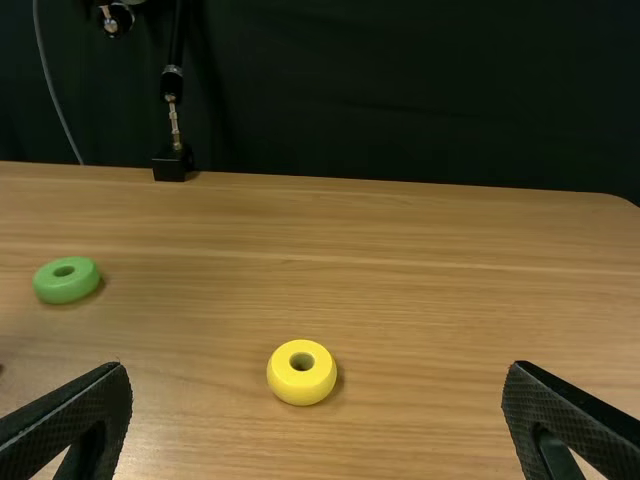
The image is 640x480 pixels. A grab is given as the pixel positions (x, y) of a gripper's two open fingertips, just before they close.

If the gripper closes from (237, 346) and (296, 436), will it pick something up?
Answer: No

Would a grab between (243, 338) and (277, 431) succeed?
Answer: No

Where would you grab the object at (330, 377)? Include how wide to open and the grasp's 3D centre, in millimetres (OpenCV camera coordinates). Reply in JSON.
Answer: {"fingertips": [[252, 378], [351, 381]], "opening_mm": 70, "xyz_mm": [-8, 99, 276]}

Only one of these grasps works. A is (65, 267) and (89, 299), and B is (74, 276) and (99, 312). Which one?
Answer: A

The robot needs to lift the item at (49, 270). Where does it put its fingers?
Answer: [[23, 299], [112, 272]]

